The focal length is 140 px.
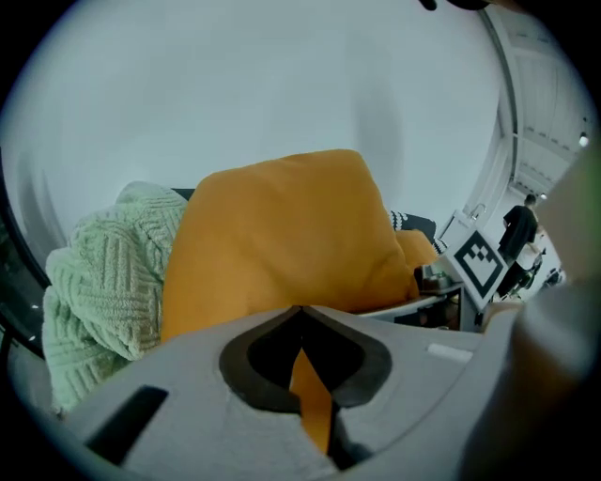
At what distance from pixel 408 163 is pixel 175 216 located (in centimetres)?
84.1

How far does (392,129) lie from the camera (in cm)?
39.0

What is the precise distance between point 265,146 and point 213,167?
0.160 meters

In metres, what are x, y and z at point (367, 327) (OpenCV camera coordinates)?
(0.039, 0.052, 0.070)

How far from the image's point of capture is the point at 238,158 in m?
0.349

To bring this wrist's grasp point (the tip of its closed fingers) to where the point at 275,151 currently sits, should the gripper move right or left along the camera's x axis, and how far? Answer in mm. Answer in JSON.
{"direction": "left", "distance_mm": 81}

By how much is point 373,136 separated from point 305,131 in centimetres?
24.5

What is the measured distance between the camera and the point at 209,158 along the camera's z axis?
0.324 m

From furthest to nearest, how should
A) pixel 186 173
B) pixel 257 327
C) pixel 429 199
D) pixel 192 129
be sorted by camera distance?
1. pixel 429 199
2. pixel 186 173
3. pixel 192 129
4. pixel 257 327

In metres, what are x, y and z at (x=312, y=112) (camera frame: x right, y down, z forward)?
(0.031, -0.353, 0.321)

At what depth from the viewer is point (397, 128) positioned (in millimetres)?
390

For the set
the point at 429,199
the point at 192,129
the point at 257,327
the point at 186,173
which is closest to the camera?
the point at 257,327

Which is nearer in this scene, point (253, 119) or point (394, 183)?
point (253, 119)

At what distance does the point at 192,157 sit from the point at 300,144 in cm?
31.1

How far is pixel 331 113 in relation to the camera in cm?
33.2

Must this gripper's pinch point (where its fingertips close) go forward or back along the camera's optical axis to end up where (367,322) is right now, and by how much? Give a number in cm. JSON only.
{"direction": "back", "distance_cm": 3.5}

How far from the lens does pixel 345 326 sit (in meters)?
0.073

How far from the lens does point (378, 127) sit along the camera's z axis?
14.96 inches

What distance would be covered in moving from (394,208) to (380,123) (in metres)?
0.406

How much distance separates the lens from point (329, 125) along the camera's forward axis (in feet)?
1.161

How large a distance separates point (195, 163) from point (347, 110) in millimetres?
474

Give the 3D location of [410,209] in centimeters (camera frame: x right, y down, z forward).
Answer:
(61.4, -15.6, 67.2)

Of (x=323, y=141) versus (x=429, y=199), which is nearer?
(x=323, y=141)

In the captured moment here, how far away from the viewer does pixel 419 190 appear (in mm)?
602

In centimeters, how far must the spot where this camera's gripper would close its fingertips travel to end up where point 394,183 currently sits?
66.1

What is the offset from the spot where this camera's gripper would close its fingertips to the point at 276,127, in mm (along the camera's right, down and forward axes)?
(-75, -355, 217)
